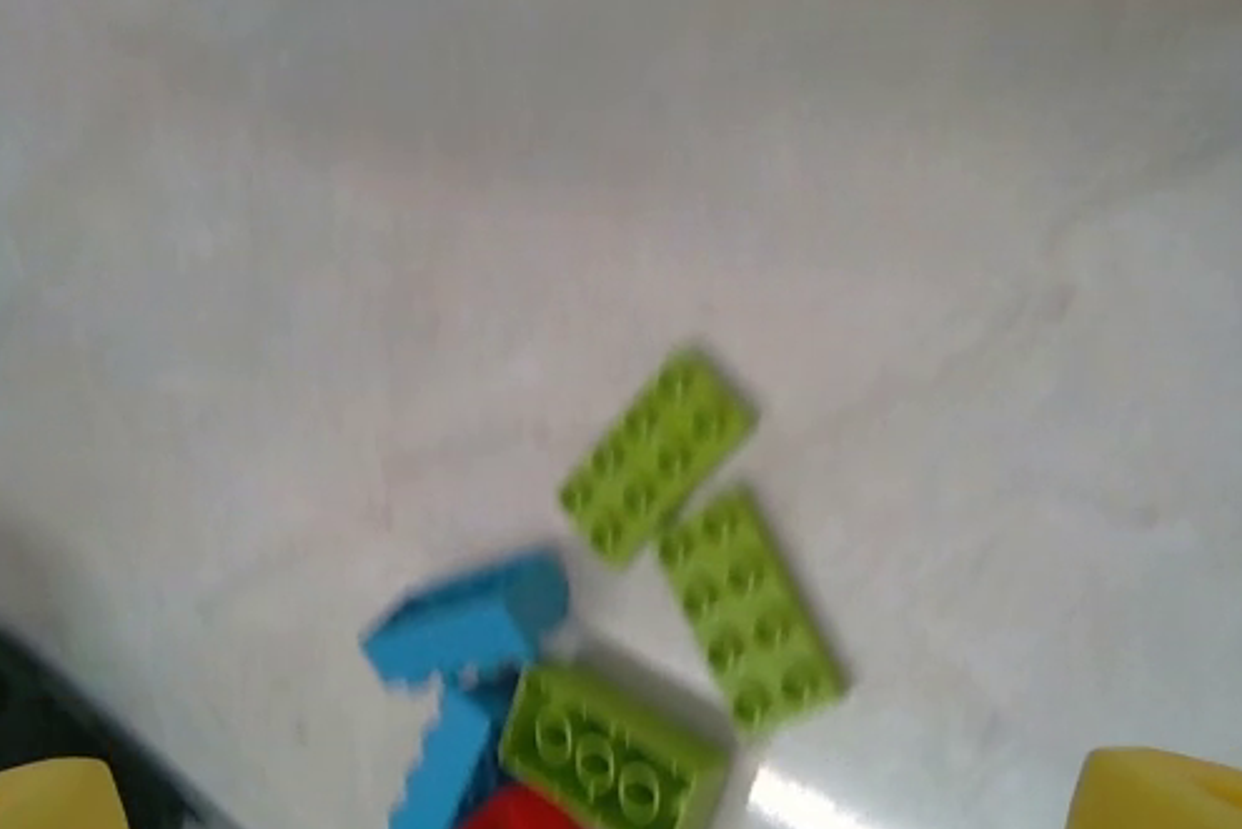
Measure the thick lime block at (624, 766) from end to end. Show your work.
Physical size ≈ 6.7 cm
Edges: (515, 701), (711, 817)
Size in pixels = √((711 − 515)² + (817 − 701)²) = 228 px
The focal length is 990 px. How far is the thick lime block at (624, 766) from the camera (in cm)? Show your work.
Depth = focal length × physical size ÷ size in pixels = 990 × 6.7 ÷ 228 = 29.1 cm
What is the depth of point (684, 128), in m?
0.298
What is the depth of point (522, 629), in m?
0.293
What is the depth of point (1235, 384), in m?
0.216
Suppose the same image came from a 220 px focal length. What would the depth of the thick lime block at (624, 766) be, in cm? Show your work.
Depth = focal length × physical size ÷ size in pixels = 220 × 6.7 ÷ 228 = 6.5 cm
